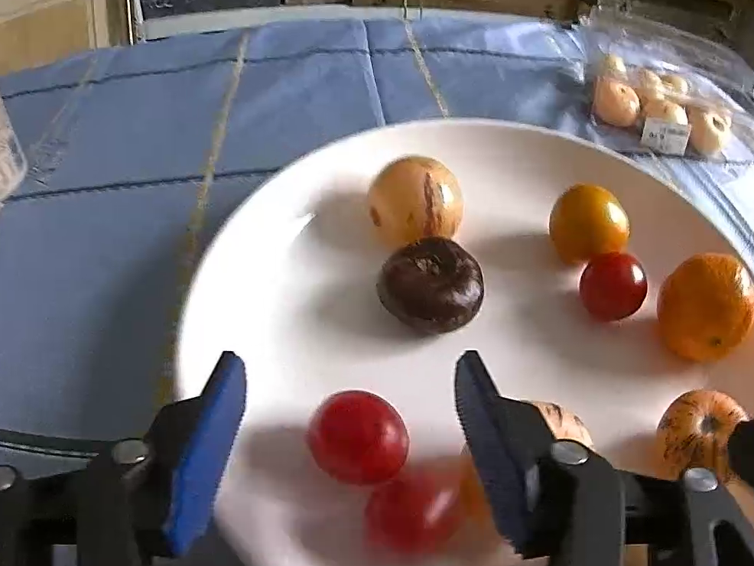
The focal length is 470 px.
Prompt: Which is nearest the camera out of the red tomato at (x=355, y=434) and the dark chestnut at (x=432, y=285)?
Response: the red tomato

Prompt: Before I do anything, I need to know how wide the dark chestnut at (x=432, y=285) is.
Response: around 1.6 in

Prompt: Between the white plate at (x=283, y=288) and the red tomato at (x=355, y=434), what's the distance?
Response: around 3.2 in

